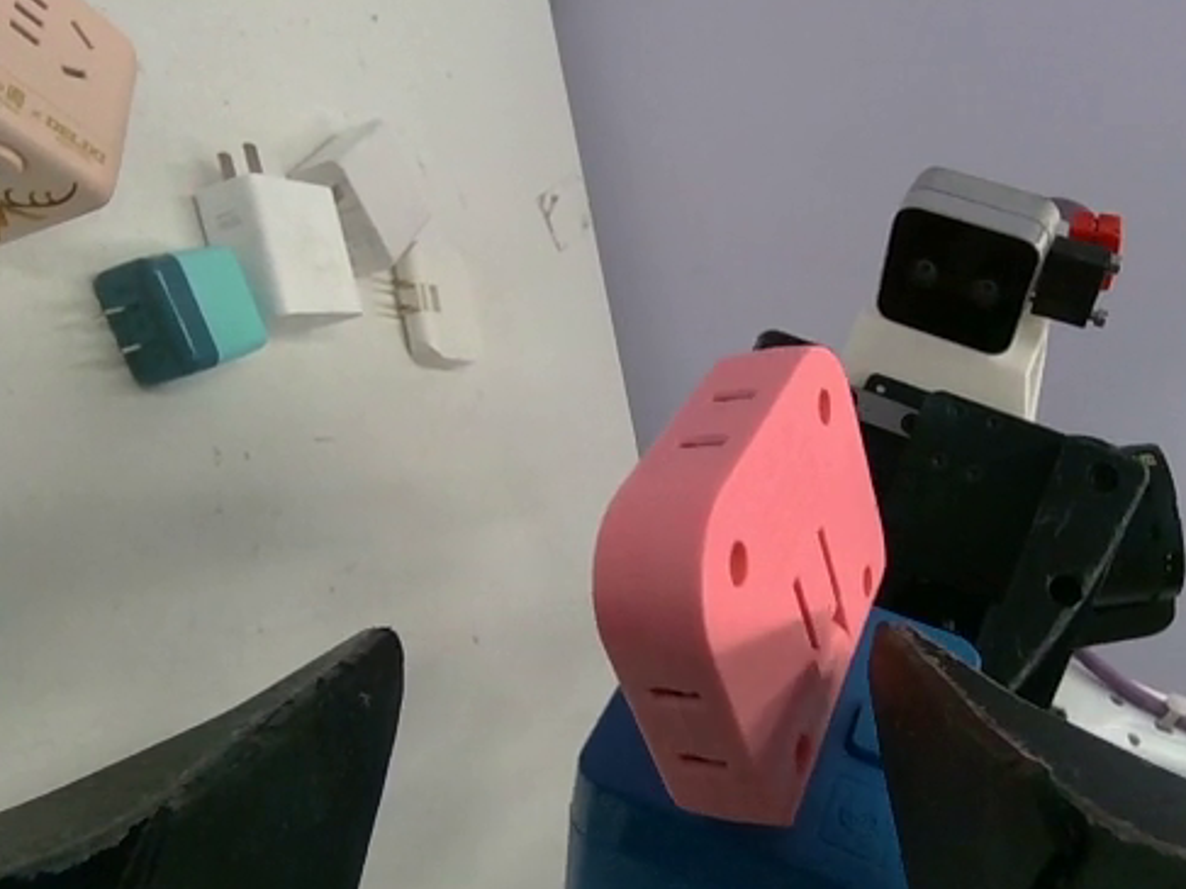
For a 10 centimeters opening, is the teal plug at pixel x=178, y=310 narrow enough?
yes
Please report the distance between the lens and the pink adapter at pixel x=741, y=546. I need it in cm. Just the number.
12.7
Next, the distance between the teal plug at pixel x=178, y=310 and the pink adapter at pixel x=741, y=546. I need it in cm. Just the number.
27.0
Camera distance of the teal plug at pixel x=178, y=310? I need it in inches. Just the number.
12.5
